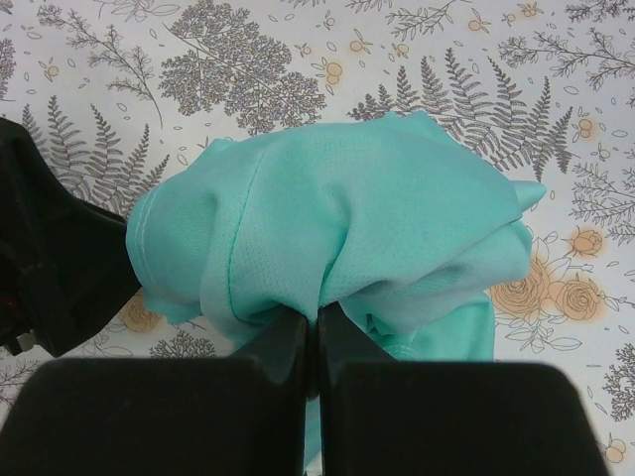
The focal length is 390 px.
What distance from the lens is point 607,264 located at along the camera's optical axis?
0.26m

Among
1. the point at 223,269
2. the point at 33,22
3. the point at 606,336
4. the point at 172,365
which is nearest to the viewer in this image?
the point at 172,365

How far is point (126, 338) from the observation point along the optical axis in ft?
0.84

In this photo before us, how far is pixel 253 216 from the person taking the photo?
12.0 cm

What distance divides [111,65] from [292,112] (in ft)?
0.45

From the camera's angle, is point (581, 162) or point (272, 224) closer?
point (272, 224)

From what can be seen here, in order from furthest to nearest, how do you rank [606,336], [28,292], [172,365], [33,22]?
[33,22], [606,336], [28,292], [172,365]

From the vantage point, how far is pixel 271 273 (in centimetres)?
11.6

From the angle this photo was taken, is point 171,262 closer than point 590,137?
Yes

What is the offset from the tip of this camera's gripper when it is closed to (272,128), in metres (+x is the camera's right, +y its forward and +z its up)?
(-0.030, 0.123, 0.099)

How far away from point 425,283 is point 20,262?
5.92 inches

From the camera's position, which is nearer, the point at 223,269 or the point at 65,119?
the point at 223,269

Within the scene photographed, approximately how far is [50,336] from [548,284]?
284mm

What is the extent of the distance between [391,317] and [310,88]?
18.9cm

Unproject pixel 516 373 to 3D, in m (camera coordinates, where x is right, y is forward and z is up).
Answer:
(0.017, 0.033, -0.011)

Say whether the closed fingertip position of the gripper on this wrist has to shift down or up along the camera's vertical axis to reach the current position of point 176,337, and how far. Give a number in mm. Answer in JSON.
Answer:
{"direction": "down", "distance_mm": 44}

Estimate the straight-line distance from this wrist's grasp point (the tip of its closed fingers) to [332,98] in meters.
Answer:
0.17

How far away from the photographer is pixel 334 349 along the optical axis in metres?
0.09

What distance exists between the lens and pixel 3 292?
0.524 ft

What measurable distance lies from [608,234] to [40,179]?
324mm

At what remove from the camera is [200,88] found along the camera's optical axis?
27.6 centimetres

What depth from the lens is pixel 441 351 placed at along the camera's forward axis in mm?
211

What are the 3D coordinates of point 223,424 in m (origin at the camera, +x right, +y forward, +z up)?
(-0.008, 0.031, -0.015)

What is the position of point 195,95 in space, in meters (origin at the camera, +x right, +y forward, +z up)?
(-0.087, 0.275, 0.104)

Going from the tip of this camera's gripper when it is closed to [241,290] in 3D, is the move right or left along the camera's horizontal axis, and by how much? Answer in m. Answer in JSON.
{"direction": "left", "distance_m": 0.021}

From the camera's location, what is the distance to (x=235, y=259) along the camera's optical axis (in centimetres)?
11.7

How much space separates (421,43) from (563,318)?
0.21 metres
